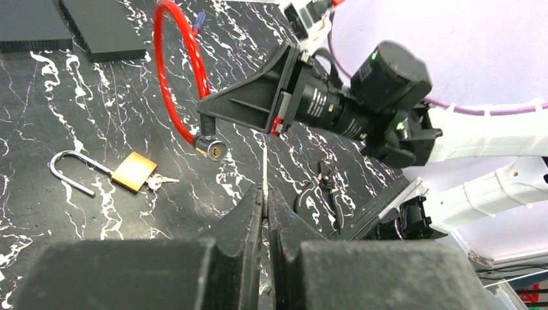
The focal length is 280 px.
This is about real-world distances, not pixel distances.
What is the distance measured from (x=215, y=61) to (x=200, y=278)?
69.9cm

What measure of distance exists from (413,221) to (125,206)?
515mm

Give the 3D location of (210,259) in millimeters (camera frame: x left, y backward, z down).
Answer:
(8, -36, 13)

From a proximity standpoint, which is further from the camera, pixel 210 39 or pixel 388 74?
pixel 210 39

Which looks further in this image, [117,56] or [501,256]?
[501,256]

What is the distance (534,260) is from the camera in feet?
2.196

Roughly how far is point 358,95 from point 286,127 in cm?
8.5

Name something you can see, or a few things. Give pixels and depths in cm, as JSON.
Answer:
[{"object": "small key", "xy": [158, 181], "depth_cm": 45.4}]

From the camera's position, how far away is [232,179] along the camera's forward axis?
1.754ft

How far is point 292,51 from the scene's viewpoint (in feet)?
0.951

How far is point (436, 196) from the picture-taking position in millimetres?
520

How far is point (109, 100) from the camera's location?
1.622ft

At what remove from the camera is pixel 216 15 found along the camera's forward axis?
0.767 meters

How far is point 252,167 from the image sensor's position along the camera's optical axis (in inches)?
22.53

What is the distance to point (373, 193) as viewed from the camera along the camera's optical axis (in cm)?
71.4

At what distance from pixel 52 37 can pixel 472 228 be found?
42.13 inches

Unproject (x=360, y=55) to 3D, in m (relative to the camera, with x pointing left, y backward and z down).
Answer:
(-0.276, -0.835, -0.308)

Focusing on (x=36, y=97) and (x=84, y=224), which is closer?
(x=84, y=224)
